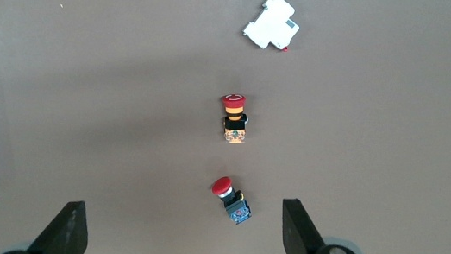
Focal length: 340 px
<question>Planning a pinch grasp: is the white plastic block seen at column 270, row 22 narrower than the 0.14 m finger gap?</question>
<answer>Yes</answer>
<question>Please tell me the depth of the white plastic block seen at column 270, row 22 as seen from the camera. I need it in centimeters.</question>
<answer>Estimated at 51.9 cm.</answer>
